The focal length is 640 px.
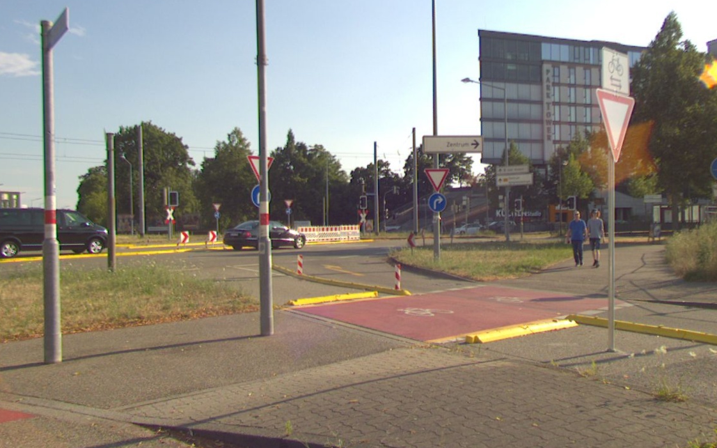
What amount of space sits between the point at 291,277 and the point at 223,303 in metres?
6.79

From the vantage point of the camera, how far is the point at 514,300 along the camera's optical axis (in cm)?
1164

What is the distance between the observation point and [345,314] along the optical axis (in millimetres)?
9903

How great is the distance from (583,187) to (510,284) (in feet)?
184

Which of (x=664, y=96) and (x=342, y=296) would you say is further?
(x=664, y=96)

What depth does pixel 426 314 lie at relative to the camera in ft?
32.0

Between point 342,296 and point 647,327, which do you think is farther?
point 342,296

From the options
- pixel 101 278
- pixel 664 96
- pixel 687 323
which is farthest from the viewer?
pixel 664 96

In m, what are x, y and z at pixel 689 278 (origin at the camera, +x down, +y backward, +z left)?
(1.18, -13.95, -7.38)

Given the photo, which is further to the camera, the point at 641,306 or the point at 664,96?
the point at 664,96

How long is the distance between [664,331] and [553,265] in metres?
13.5

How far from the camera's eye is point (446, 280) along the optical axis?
54.6 feet

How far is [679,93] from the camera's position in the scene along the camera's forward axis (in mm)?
38798

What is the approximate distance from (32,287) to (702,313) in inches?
509

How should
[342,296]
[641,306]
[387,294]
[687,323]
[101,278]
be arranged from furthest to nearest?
[101,278], [387,294], [342,296], [641,306], [687,323]

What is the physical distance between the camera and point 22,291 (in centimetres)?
1316

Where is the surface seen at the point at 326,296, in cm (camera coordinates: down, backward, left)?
(138, -1263, 62)

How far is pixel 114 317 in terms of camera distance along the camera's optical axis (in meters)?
9.50

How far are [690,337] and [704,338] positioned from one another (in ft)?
0.52

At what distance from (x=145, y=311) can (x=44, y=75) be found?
4079 millimetres

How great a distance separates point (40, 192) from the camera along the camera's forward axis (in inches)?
273

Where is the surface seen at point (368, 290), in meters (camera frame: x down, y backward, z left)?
(1.40, -13.84, -0.23)

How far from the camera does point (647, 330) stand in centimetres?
806
